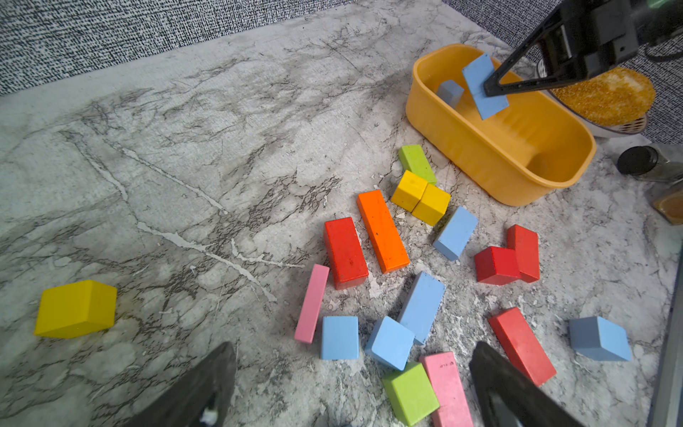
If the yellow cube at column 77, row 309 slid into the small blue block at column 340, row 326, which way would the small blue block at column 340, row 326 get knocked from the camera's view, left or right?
Right.
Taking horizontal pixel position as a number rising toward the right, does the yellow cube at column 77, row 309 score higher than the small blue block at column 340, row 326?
No.
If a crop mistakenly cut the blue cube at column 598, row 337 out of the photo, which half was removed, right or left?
Right.
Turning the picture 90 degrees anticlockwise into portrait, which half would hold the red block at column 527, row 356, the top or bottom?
Top.
